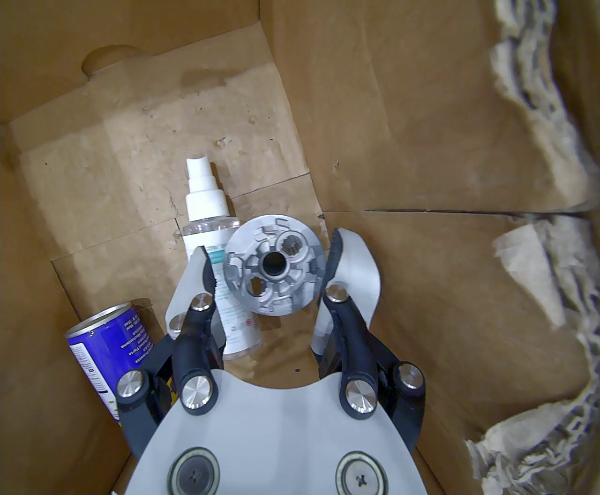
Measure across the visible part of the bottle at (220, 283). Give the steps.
Real size ~ 13.2 cm
Opposite edges: (198, 158), (234, 358)
Apparent size = sqrt((234 - 198)**2 + (358 - 158)**2) = 203 px
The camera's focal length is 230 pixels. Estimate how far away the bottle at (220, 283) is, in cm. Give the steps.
Depth = focal length * real size / apparent size = 230 * 13.2 / 203 = 15.0 cm
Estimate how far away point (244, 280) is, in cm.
13.5
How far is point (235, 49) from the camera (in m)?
0.152
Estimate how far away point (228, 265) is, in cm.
13.4
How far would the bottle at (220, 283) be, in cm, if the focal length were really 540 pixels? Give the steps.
Depth = focal length * real size / apparent size = 540 * 13.2 / 203 = 35.1 cm
